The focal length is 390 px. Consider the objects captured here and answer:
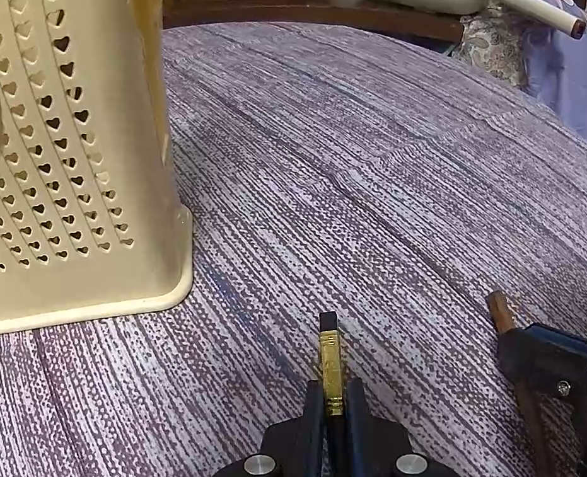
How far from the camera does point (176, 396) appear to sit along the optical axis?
0.406 ft

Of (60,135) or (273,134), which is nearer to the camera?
(60,135)

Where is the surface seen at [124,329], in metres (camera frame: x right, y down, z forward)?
(-0.069, 0.034, 0.143)

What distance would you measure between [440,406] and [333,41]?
399mm

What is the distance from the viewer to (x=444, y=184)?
0.694 feet

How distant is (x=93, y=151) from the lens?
95 mm

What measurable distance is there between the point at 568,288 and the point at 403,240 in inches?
3.58

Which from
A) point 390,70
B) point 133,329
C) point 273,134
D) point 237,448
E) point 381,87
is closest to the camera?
point 237,448

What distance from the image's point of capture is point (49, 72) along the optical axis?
7.4cm

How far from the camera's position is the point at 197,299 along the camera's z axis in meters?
0.15

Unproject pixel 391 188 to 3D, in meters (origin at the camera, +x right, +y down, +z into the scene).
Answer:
(0.053, -0.028, 0.206)

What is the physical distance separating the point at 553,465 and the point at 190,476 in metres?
0.13

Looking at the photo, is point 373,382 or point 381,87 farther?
point 381,87

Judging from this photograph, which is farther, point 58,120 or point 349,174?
point 349,174

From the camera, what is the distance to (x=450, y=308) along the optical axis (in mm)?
151

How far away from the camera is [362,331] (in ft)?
0.47

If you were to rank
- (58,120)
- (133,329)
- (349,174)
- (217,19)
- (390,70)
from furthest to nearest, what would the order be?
(217,19)
(390,70)
(349,174)
(133,329)
(58,120)

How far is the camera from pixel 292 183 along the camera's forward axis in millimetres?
206

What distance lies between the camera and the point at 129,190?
11.0 centimetres

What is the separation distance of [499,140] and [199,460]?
0.911 feet

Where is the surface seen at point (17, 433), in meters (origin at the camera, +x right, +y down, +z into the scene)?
(-0.111, 0.069, 0.107)

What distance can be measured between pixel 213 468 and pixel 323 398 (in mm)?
43

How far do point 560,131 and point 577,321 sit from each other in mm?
231
